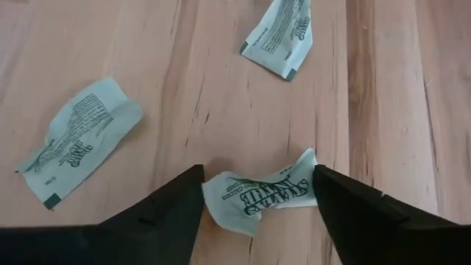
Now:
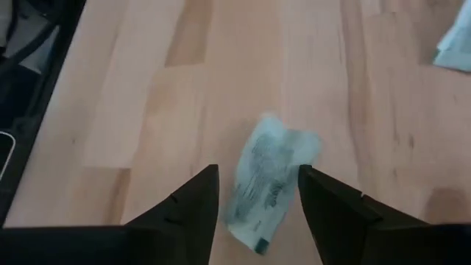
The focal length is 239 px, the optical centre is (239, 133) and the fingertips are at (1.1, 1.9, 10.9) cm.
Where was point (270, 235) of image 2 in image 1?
[65, 193]
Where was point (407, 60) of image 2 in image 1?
[224, 47]
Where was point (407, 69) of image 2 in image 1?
[222, 54]
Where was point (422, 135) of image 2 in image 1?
[216, 113]
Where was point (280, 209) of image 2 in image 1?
[82, 170]
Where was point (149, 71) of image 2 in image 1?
out of view
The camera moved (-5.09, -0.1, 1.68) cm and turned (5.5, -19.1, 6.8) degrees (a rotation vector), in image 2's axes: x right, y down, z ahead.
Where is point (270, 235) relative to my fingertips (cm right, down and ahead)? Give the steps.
Same point in image 1: (65, 193)
Lens distortion: small
With the camera's turn undone = (65, 193) rotated by (-5.5, 19.1, -6.8) degrees = (171, 220)
Disparity in x = 171 − 270 = -99 px
Pixels from centre = 171 − 239 = -68 px
Depth = (focal length × move right − pixels from centre × move ahead) / disparity = (239 × (-5.09) − (-68) × 1.68) / (-99) = (-1216.51 − (-114.24)) / (-99) = -1102.27 / (-99) = 11.1 cm
Right of the camera = (x − centre x) × depth / focal length = (270 − 239) × 11.1 / 239 = 1.4 cm
Down from the camera = (y − centre y) × depth / focal length = (235 − 133) × 11.1 / 239 = 4.7 cm
From the fingertips = (right, down, depth) − fingertips = (1.4, 4.7, 11.1) − (1.1, 1.9, 10.9) = (0.3, 2.8, 0.2) cm
Would closing now pinch that exact spot? no
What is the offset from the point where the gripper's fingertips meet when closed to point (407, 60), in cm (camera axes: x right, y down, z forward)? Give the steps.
Same point in image 1: (224, 47)
Lens distortion: small
With the camera's turn undone = (224, 47) rotated by (-5.5, 19.1, -6.8) degrees = (295, 68)
Disparity in x = 295 − 407 = -112 px
Pixels from centre = 295 − 239 = 56 px
Depth = (focal length × move right − pixels from centre × move ahead) / disparity = (239 × (-5.09) − 56 × 1.68) / (-112) = (-1216.51 − 94.08) / (-112) = -1310.59 / (-112) = 11.7 cm
Right of the camera = (x − centre x) × depth / focal length = (407 − 239) × 11.7 / 239 = 8.2 cm
Down from the camera = (y − centre y) × depth / focal length = (60 − 133) × 11.7 / 239 = -3.6 cm
From the fingertips = (right, down, depth) − fingertips = (8.2, -3.6, 11.7) − (1.1, 1.9, 10.9) = (7.1, -5.5, 0.8) cm
Would closing now pinch that exact spot? no
